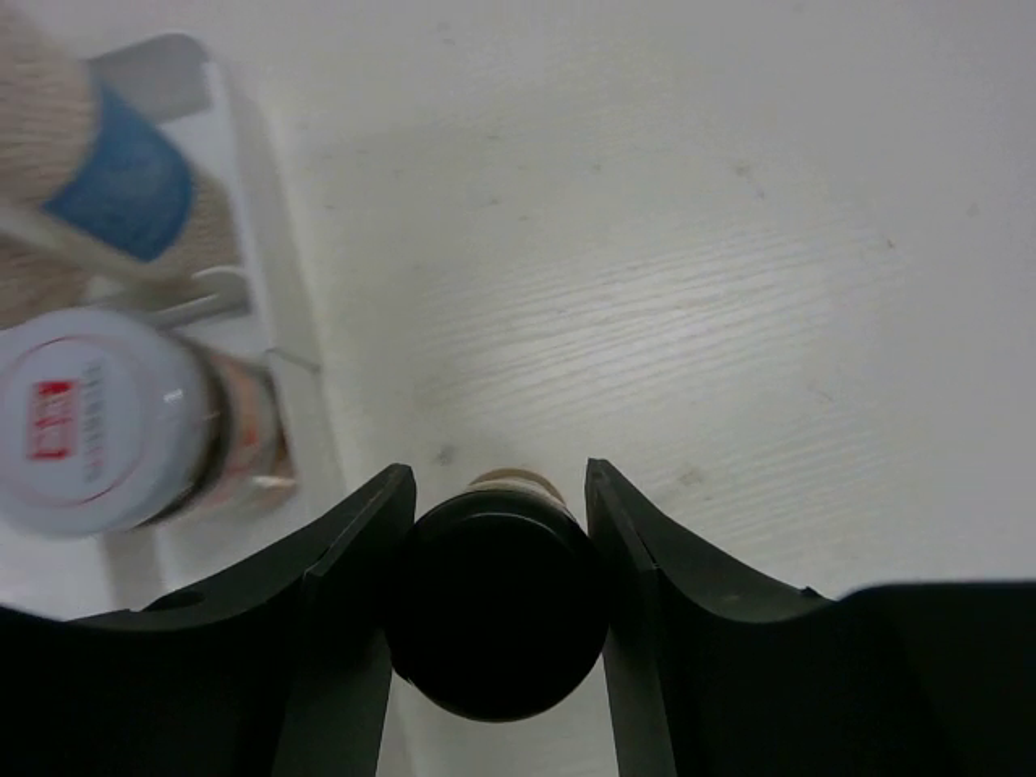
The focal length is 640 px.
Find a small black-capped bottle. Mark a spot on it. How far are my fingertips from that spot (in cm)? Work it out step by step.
Where the fingertips would meet: at (499, 476), depth ~ 14.9 cm
Small black-capped bottle: at (494, 614), depth ~ 11.5 cm
Forward = object depth - fingertip depth = 11.5 - 14.9 = -3.4 cm
Right of the fingertips ~ 0.0 cm
Down from the fingertips ~ 2.0 cm
Distance = sqrt(forward**2 + right**2 + down**2) = sqrt((-3.4)**2 + 0.0**2 + 2.0**2) = 3.9 cm
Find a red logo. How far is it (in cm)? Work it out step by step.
Pixel: (52, 413)
Opposite edges: (51, 459), (55, 381)
Apparent size = sqrt((55 - 51)**2 + (459 - 381)**2) = 78 px
Real size ~ 2.1 cm
Distance = focal length * real size / apparent size = 640 * 2.1 / 78 = 17.2 cm
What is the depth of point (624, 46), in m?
0.278
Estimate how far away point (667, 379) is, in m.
0.258
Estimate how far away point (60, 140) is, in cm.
17.4
